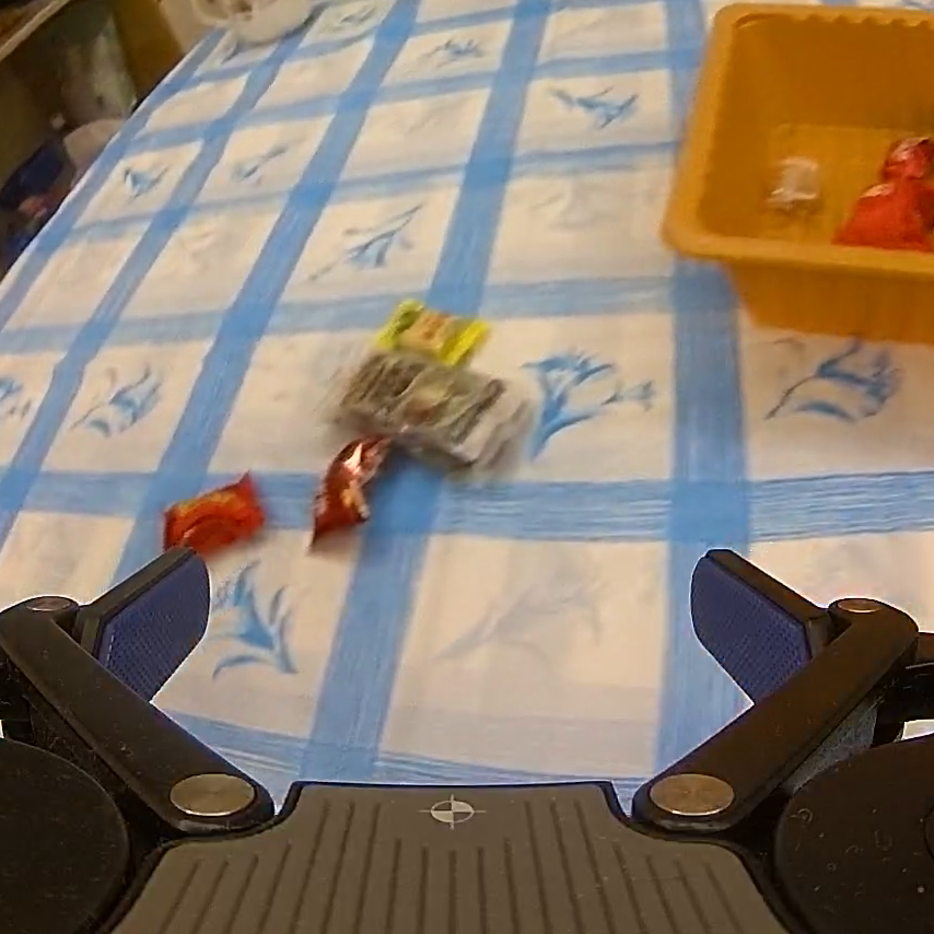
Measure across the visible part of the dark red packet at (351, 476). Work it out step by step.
Actual span ≈ 4.2 cm
Edges: (333, 534), (365, 437)
Span in the image = √((365 − 333)² + (534 − 437)²) = 102 px
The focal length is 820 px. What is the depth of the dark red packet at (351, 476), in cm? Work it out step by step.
Distance from the camera = focal length × actual span ÷ span in the image = 820 × 4.2 ÷ 102 = 33.8 cm
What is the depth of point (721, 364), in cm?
32.8
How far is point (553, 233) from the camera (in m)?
0.413
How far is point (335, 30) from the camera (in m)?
0.692
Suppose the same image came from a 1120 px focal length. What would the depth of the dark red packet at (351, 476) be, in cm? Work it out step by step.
Distance from the camera = focal length × actual span ÷ span in the image = 1120 × 4.2 ÷ 102 = 46.1 cm
